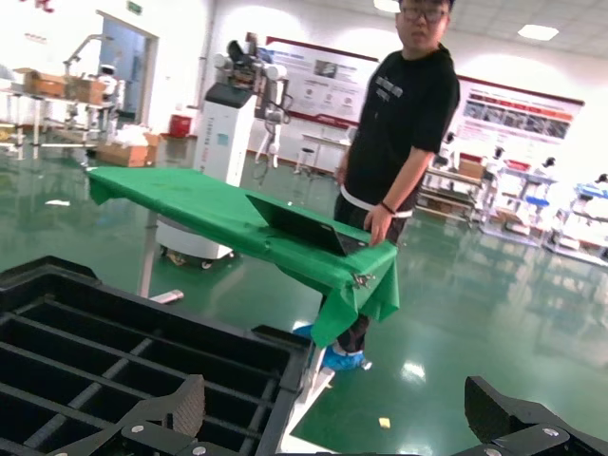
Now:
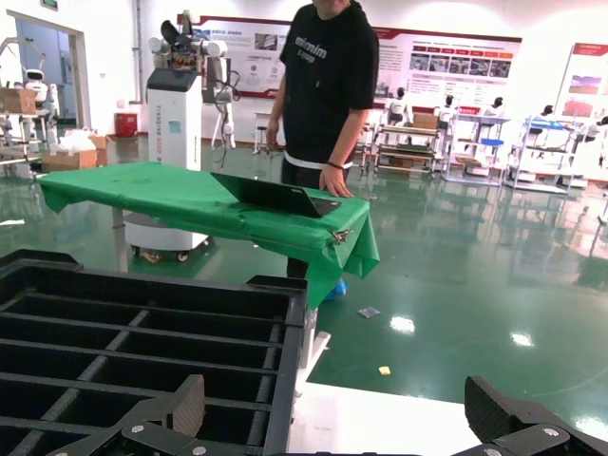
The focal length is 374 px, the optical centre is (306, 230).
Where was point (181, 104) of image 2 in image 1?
[233, 120]
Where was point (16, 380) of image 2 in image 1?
[12, 395]
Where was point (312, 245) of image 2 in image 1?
[331, 284]
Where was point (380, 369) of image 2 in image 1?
[380, 420]
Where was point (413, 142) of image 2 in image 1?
[455, 189]
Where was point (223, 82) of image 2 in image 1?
[276, 104]
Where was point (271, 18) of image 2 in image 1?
[334, 47]
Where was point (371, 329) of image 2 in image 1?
[379, 373]
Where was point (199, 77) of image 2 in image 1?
[254, 96]
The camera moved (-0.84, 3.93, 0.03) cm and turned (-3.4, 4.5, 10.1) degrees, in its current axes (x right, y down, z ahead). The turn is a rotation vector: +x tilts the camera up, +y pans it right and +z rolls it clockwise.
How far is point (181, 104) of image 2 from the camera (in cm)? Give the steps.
In image 1: (233, 120)
Lens distortion: small
Corrected for the turn = (233, 120) rotated by (3.4, -4.5, -10.1) degrees = (179, 111)
Parallax in y = 111 − 104 = 7 px, too small to triangulate
Depth ≈ 228.1 cm
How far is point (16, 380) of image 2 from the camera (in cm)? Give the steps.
In image 1: (12, 395)
Lens distortion: small
Corrected for the turn = (12, 395) rotated by (3.4, -4.5, -10.1) degrees = (5, 432)
Parallax in y = 432 − 380 = 52 px
Pixels from centre = 432 − 230 = 202 px
Depth = (focal length × move down − pixels from centre × move ahead) / parallax = (374 × 3.93 − 202 × 0.03) / 52 = (1469.82 − 6.06) / 52 = 1463.76 / 52 = 28.1 cm
